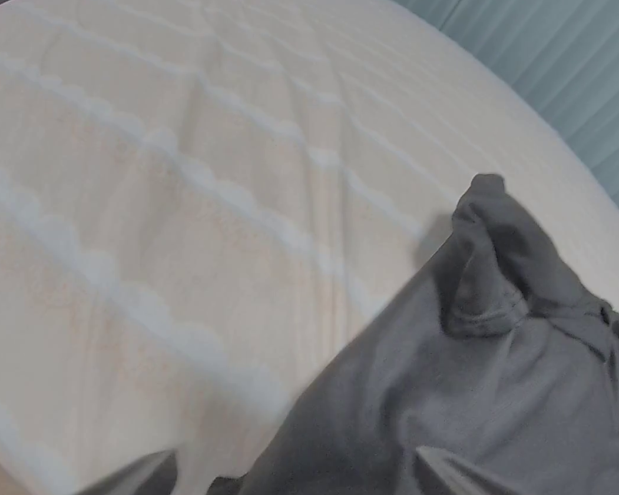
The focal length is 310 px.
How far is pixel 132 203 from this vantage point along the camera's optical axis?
5.34 inches

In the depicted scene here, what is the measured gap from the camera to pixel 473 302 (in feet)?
0.49

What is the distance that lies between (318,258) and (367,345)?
0.05m

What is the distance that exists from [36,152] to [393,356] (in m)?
0.21

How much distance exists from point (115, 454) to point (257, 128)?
0.20 m

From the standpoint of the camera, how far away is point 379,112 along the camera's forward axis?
0.29 metres

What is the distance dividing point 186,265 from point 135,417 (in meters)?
0.07

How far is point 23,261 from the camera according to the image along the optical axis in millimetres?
101

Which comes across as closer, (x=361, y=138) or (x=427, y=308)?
(x=427, y=308)

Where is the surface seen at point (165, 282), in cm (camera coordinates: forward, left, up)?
(12.2, 6.1, -1.4)

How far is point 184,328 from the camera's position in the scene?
0.377 feet

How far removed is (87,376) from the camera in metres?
0.09

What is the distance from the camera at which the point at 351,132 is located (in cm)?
24.7

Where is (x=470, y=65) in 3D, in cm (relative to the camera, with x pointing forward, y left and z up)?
(77.7, -45.6, 53.7)

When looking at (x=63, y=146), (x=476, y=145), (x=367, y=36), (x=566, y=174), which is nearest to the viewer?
(x=63, y=146)

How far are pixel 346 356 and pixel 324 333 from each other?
0.02m

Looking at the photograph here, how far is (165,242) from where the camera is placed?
132 millimetres

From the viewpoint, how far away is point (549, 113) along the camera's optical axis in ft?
3.90

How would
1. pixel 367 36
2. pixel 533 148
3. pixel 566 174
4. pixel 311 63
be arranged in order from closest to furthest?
pixel 311 63, pixel 367 36, pixel 533 148, pixel 566 174

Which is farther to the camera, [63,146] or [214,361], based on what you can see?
[63,146]

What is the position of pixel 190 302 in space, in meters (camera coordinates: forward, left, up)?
(0.122, 0.050, -0.022)

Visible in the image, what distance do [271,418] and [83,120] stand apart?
7.60 inches

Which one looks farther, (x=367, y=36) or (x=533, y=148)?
(x=533, y=148)
